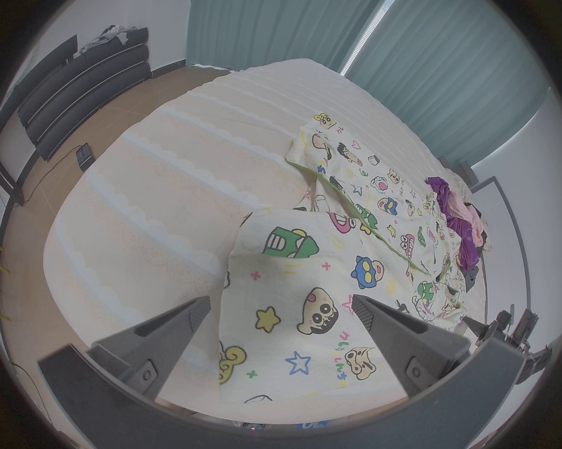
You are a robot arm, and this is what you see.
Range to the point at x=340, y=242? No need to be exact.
15 centimetres or so.
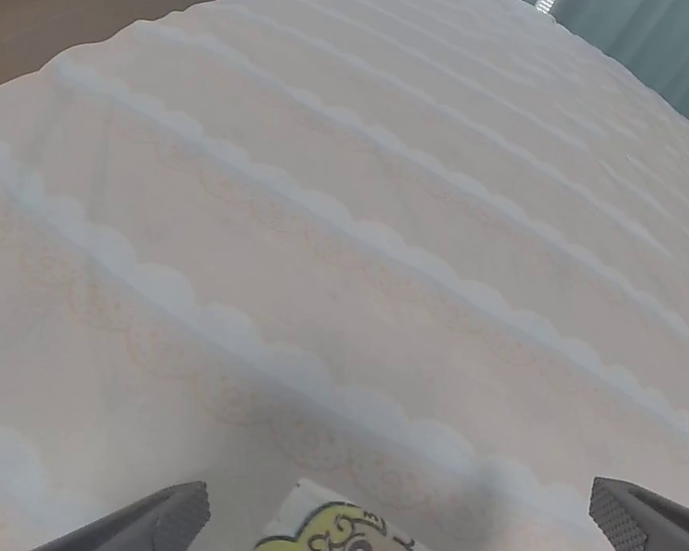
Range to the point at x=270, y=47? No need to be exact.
27 centimetres or so.
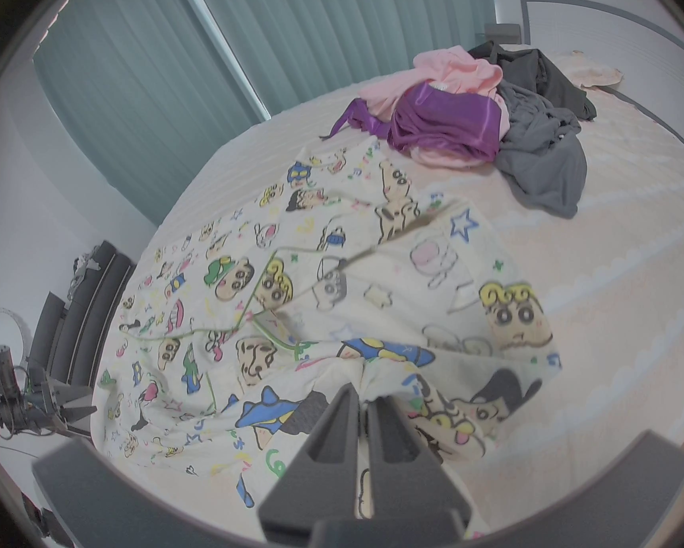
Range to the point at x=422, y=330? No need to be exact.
12 centimetres or so.
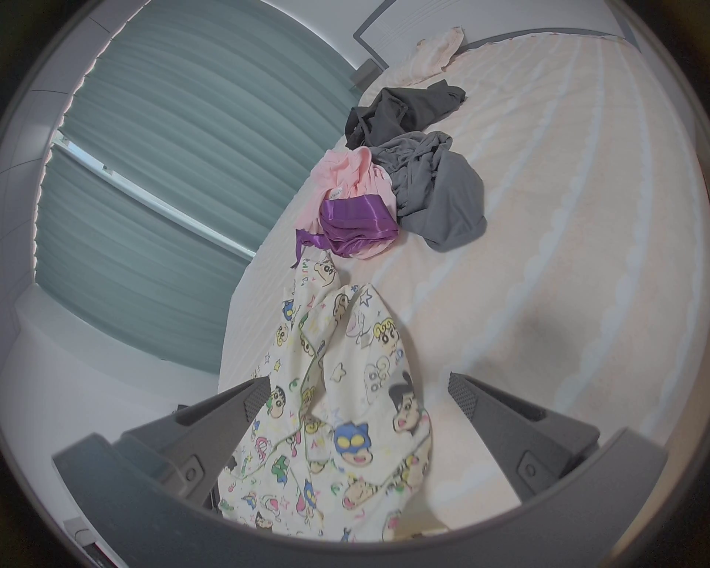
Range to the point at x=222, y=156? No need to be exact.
104 centimetres or so.
